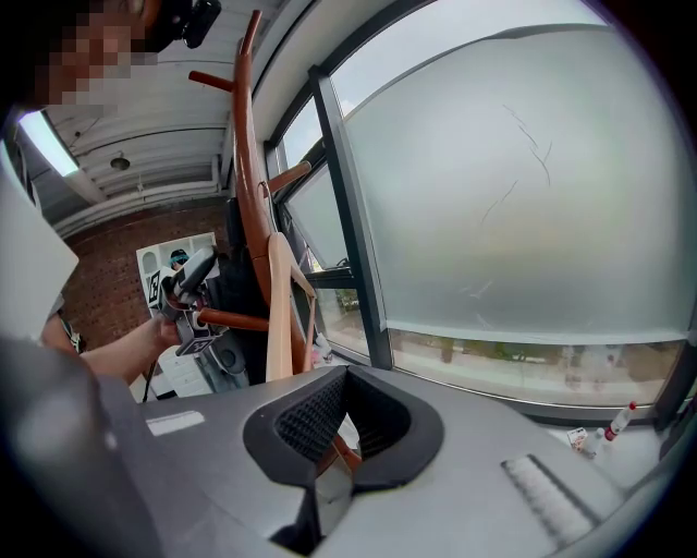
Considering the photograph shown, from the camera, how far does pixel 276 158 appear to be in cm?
137.7

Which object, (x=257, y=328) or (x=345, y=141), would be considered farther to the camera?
(x=345, y=141)

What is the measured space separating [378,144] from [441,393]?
0.965 m

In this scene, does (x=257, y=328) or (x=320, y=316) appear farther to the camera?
(x=320, y=316)

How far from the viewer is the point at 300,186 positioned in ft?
3.924

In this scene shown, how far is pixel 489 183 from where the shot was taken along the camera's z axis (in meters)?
0.424

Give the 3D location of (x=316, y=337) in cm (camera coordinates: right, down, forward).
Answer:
(-34.5, 56.4, 163.4)

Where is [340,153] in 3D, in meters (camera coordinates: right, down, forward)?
(-0.051, -0.697, 0.751)

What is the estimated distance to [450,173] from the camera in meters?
0.511

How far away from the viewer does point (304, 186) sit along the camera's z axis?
1.209 meters

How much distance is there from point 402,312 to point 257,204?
849 millimetres

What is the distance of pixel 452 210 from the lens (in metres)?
0.555

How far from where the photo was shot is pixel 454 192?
525 mm

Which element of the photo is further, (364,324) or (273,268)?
(364,324)

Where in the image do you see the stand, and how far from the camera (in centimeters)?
[252, 164], 17.4 centimeters

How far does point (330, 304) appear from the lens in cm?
155.8

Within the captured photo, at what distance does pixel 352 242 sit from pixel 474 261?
56.7 centimetres

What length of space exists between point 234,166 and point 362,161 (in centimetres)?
81.0
